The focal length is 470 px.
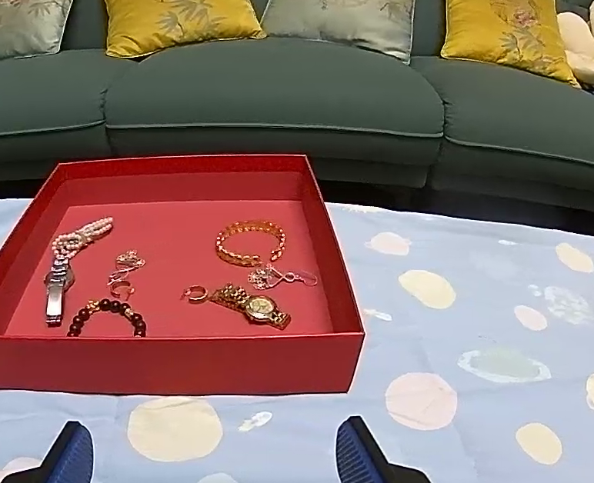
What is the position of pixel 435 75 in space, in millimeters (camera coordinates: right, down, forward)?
(338, -395, 1050)

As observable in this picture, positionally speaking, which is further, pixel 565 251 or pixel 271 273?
pixel 565 251

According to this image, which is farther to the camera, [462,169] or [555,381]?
[462,169]

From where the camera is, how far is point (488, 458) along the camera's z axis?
0.789 ft

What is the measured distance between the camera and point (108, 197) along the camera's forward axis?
43.8 centimetres

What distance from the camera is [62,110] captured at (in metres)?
0.90

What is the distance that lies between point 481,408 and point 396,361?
0.213 feet

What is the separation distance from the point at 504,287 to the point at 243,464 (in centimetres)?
26.9

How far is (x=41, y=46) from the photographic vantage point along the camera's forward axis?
1.11 meters

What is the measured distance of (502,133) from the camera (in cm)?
93.4

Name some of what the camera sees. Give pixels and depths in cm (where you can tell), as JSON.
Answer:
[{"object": "red tray", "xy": [165, 375], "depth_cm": 25.0}, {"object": "silver watch", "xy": [56, 294], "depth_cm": 30.7}, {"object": "dark bead bracelet", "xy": [106, 314]}, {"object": "gold chain bracelet", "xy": [250, 244]}, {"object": "gold watch", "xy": [254, 306], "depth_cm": 32.3}]

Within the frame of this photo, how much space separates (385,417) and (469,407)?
0.193ft

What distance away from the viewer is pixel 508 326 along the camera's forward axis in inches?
13.37

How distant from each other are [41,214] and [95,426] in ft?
0.71

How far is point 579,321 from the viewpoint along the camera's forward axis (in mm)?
351

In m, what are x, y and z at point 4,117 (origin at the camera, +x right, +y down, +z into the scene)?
(-0.633, -0.300, 0.886)

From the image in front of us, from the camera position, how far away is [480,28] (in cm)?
118.2
